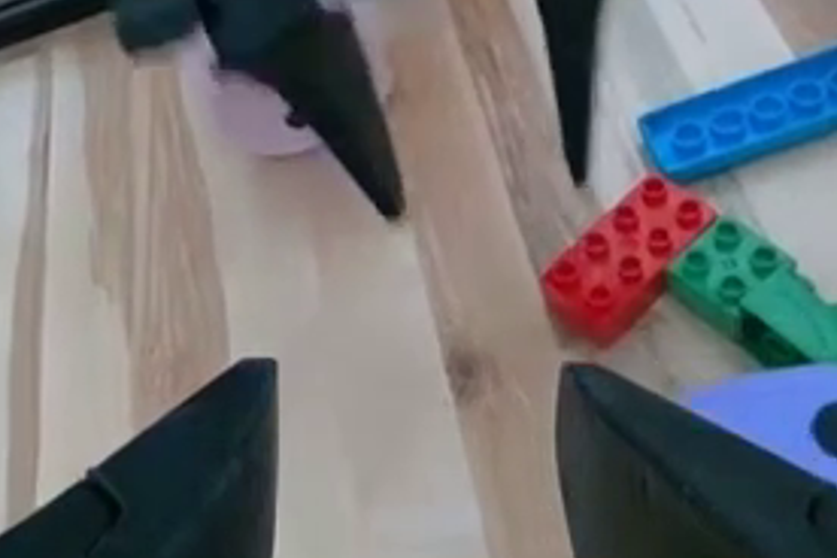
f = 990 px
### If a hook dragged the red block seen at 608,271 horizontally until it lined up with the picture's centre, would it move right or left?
left

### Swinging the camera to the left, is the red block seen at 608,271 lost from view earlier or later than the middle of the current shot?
earlier

